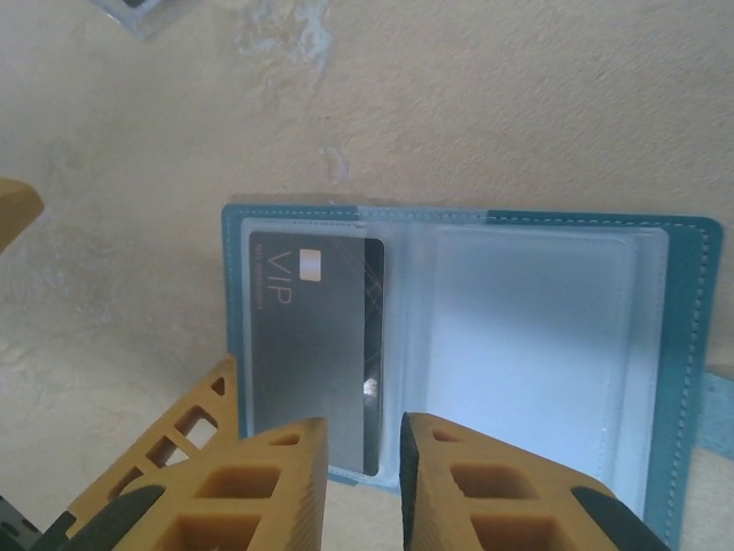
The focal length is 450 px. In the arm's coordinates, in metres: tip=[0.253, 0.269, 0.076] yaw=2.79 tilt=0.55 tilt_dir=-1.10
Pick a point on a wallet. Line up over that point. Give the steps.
Wallet: at (548, 332)
Where the gripper would land: (441, 361)
Gap right in the picture ≈ 0.032 m
Gap up in the picture ≈ 0.013 m
Picture right, in the arm's axes = (cos(yaw), sin(yaw)) = (cos(2.79), sin(2.79)) = (-0.939, 0.344)
Picture up, in the arm's axes = (-sin(yaw), cos(yaw)) = (-0.344, -0.939)
Move = gap right × picture right + gap up × picture up = 0.032 × (-0.939, 0.344) + 0.013 × (-0.344, -0.939) = (-0.035, -0.001) m
Target = tip + move = (0.253, 0.269) + (-0.035, -0.001) = (0.218, 0.268) m
Length of the move = √((-0.035)² + (-0.001)²) = 0.035 m
Lined up already (within 0.02 m)? 0.035 ≥ 0.02, so no
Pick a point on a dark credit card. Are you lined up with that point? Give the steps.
Dark credit card: at (314, 284)
Where the gripper would land: (441, 361)
Gap right in the picture ≈ -0.046 m
Gap up in the picture ≈ 0.023 m
Picture right, in the arm's axes = (cos(yaw), sin(yaw)) = (cos(2.79), sin(2.79)) = (-0.939, 0.344)
Picture up, in the arm's axes = (-sin(yaw), cos(yaw)) = (-0.344, -0.939)
Move = gap right × picture right + gap up × picture up = -0.046 × (-0.939, 0.344) + 0.023 × (-0.344, -0.939) = (0.035, -0.037) m
Target = tip + move = (0.253, 0.269) + (0.035, -0.037) = (0.288, 0.232) m
Length of the move = √(0.035² + (-0.037)²) = 0.051 m
Lined up (within 0.02 m)? 0.051 ≥ 0.02, so no
